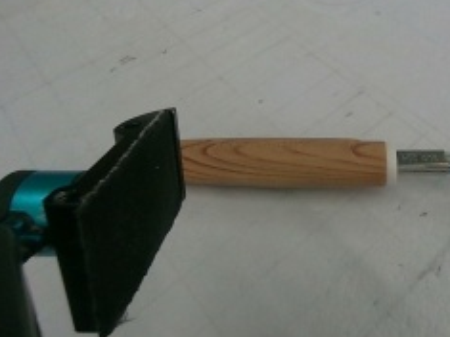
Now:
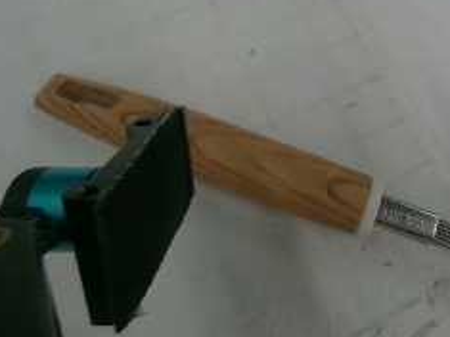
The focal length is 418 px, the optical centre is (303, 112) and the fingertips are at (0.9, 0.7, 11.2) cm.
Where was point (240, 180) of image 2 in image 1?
[282, 167]
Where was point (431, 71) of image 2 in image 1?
[399, 79]
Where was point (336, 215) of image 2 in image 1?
[367, 167]
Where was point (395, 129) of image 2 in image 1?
[388, 121]
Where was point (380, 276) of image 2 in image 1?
[421, 225]
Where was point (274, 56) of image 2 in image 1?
[278, 99]
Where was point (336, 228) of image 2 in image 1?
[370, 186]
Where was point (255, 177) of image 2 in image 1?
[294, 159]
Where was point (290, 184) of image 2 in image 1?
[323, 156]
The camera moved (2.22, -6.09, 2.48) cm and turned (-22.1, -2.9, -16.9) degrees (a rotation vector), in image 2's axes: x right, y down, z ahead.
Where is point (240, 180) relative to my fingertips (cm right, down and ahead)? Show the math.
In image 1: (282, 167)
Lens distortion: small
Without the rotation = (282, 167) rotated by (22.1, 2.9, 16.9) degrees = (312, 0)
Shift in y = 0 - 180 = -180 px
Pixels from centre = 0 - 112 = -112 px
Depth = (focal length * move down - pixels from centre * move ahead) / shift = (418 * (-6.09) - (-112) * 2.48) / (-180) = (-2545.62 - (-277.76)) / (-180) = -2267.86 / (-180) = 12.6 cm
Right of the camera = (x - centre x) * depth / focal length = (240 - 303) * 12.6 / 418 = -1.9 cm
Down from the camera = (y - centre y) * depth / focal length = (180 - 112) * 12.6 / 418 = 2.0 cm
From the fingertips = (right, down, depth) - fingertips = (-1.9, 2.0, 12.6) - (0.9, 0.7, 11.2) = (-2.8, 1.3, 1.4) cm
Between the fingers? maybe
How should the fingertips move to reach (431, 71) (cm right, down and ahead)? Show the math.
In image 1: (399, 79)
Lens distortion: small
Without the rotation = (399, 79) rotated by (22.1, 2.9, 16.9) degrees = (464, -58)
Shift in y = -58 - 71 = -129 px
Pixels from centre = -58 - 112 = -170 px
Depth = (focal length * move down - pixels from centre * move ahead) / shift = (418 * (-6.09) - (-170) * 2.48) / (-129) = (-2545.62 - (-421.6)) / (-129) = -2124.02 / (-129) = 16.5 cm
Right of the camera = (x - centre x) * depth / focal length = (431 - 303) * 16.5 / 418 = 5.1 cm
Down from the camera = (y - centre y) * depth / focal length = (71 - 112) * 16.5 / 418 = -1.6 cm
From the fingertips = (right, down, depth) - fingertips = (5.1, -1.6, 16.5) - (0.9, 0.7, 11.2) = (4.2, -2.3, 5.3) cm
Between the fingers? no
